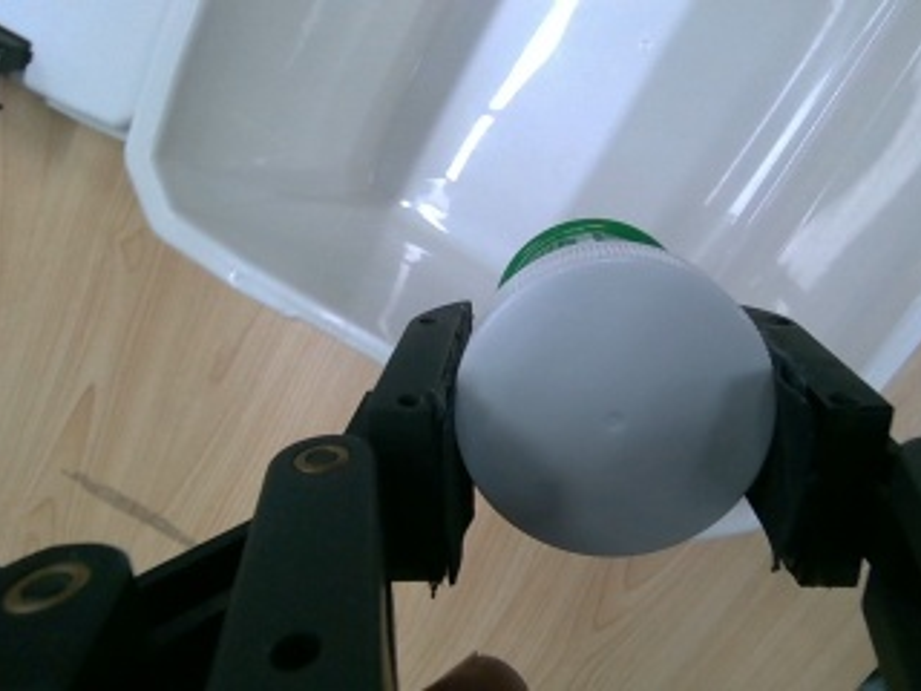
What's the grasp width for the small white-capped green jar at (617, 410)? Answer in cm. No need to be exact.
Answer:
about 4 cm
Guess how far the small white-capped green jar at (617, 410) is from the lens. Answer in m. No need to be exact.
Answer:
about 0.08 m
